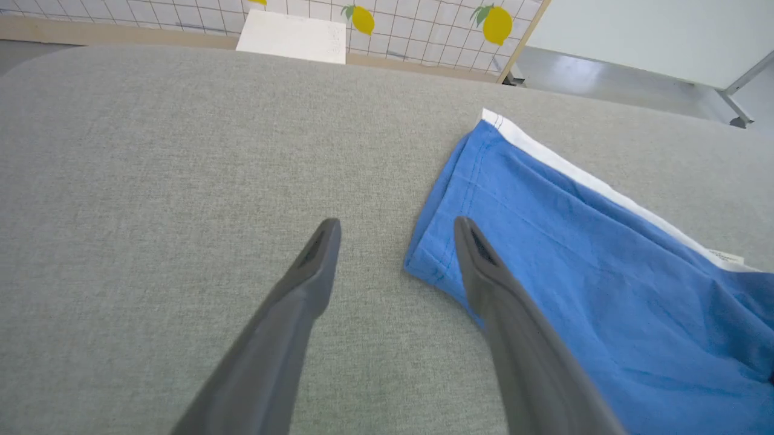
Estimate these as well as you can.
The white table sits 62.5 centimetres from the camera.
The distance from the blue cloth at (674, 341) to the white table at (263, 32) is 77.5 centimetres.
